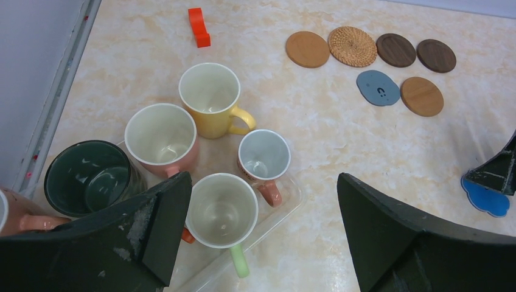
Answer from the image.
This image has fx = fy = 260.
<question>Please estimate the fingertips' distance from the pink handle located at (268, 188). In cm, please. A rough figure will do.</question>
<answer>Roughly 19 cm</answer>
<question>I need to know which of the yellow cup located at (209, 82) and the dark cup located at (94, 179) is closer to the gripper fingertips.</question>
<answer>The yellow cup</answer>
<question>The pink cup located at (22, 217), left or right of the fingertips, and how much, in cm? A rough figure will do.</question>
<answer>Left 26 cm</answer>
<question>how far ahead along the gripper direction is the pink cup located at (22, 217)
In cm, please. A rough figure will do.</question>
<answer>Roughly 4 cm</answer>
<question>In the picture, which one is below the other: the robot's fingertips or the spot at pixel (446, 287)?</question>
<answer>The spot at pixel (446, 287)</answer>
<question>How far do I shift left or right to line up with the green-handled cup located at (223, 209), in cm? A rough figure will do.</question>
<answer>Left 6 cm</answer>
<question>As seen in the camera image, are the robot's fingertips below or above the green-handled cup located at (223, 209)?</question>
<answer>Above</answer>
